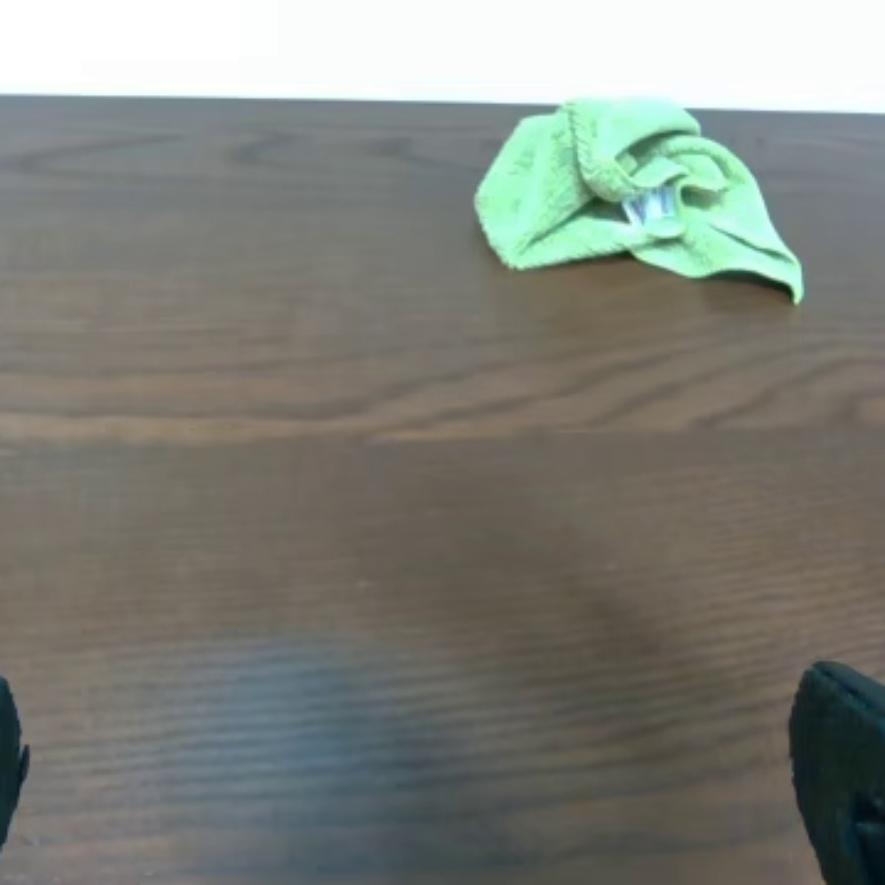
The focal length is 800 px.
Prompt: fingertips to the small white tag, full move in tool frame pls
(Unit: inches) Answer in a sentence.
Response: The move is 5.3 inches right, 0.3 inches up and 14.2 inches forward.

